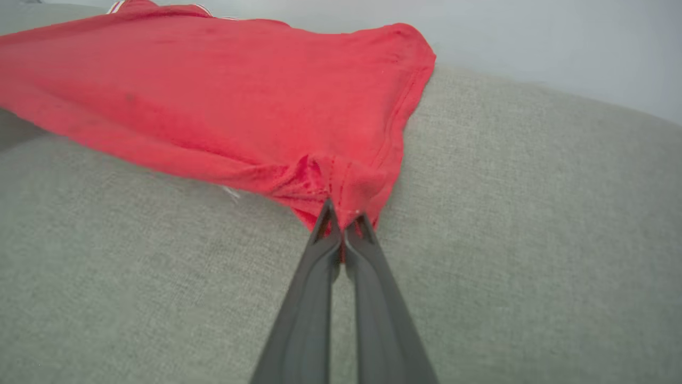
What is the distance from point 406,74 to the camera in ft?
0.785

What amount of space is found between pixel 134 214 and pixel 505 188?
0.253 metres

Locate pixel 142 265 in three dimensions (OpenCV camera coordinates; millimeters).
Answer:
(-118, 47, 153)

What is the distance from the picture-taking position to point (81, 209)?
17.2 centimetres

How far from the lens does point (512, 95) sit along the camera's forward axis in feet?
0.787

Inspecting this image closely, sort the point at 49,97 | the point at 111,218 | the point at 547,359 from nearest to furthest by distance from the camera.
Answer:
1. the point at 547,359
2. the point at 111,218
3. the point at 49,97

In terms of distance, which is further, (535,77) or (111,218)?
(535,77)

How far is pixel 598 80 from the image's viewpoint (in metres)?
0.366

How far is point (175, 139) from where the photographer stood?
0.638ft

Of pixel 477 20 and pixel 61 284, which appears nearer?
pixel 61 284

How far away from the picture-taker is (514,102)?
23.3 centimetres

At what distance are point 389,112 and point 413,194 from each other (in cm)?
7.4

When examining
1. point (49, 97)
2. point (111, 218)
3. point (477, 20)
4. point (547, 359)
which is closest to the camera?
point (547, 359)

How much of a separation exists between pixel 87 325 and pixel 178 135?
0.131 metres

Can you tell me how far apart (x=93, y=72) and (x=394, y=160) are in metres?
0.282

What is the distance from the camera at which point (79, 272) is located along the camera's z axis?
151 millimetres

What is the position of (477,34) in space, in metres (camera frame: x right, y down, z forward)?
(0.205, -0.228, 0.378)

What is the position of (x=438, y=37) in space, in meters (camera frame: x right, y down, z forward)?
(0.155, -0.235, 0.400)

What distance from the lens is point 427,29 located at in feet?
1.296

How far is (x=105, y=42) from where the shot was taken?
260 mm

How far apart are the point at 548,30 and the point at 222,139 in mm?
440

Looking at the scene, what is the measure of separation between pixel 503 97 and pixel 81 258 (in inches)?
13.66
